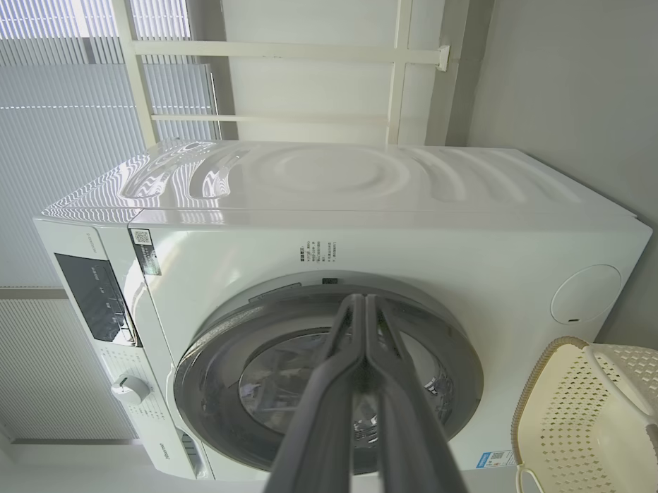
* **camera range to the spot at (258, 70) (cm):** 111
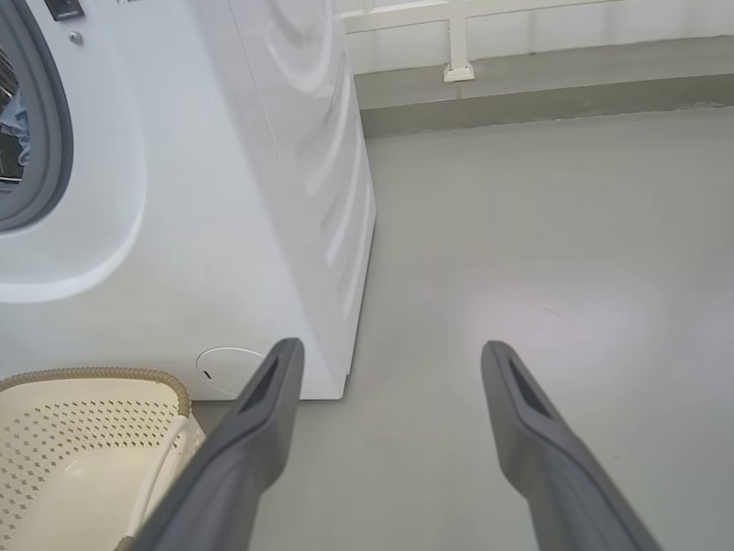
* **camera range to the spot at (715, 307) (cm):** 54
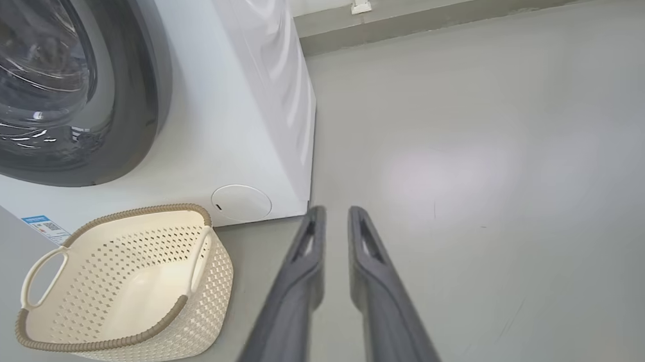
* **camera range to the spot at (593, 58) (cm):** 71
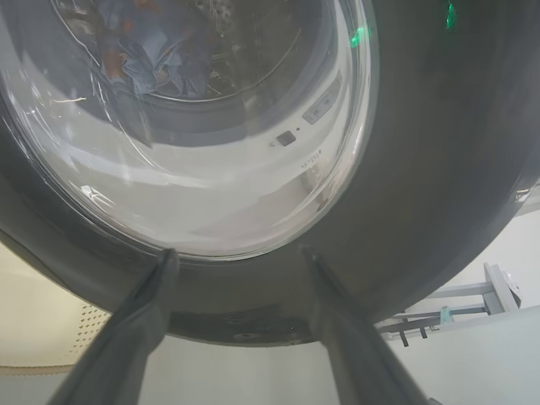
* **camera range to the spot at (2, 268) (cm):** 44
